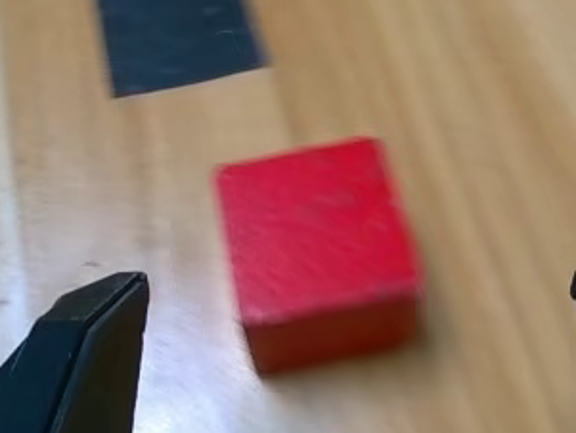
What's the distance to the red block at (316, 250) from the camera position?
16.0 cm, roughly.

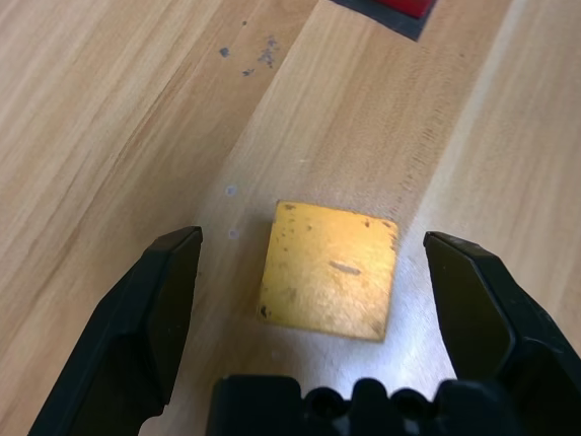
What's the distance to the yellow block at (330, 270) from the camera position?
12.0 cm, roughly.

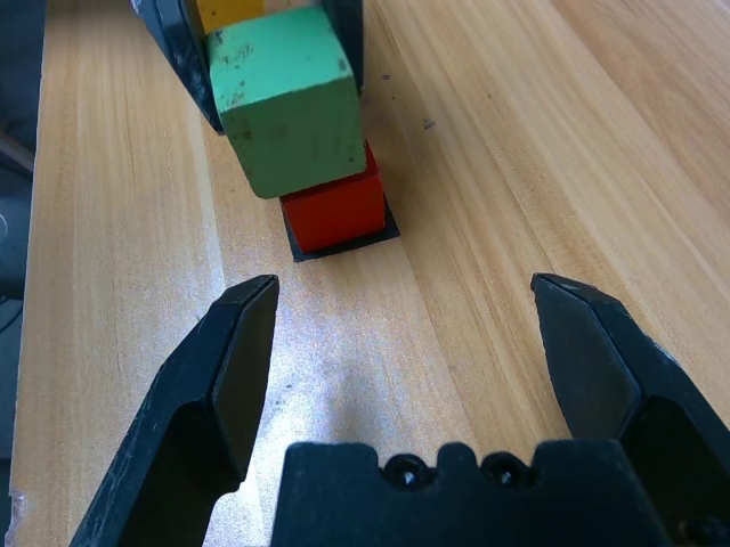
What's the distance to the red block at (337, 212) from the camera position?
18.3 cm, roughly.

